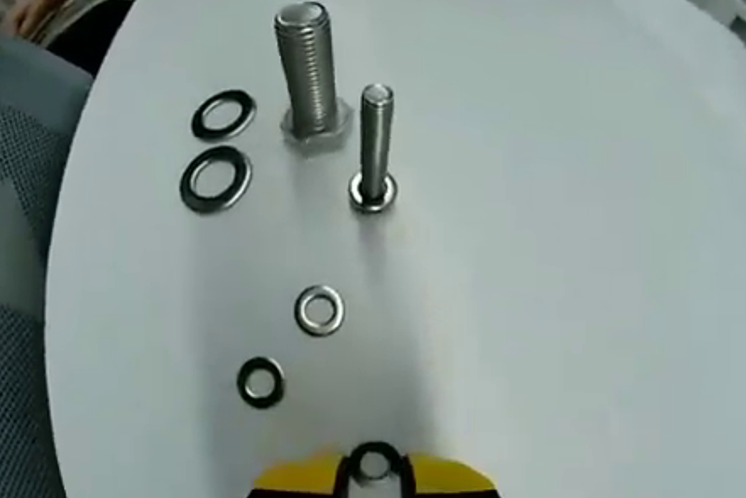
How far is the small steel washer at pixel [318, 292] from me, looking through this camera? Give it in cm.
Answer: ~14.3 centimetres.
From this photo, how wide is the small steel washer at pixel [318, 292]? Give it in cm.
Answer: ~2.0 centimetres.
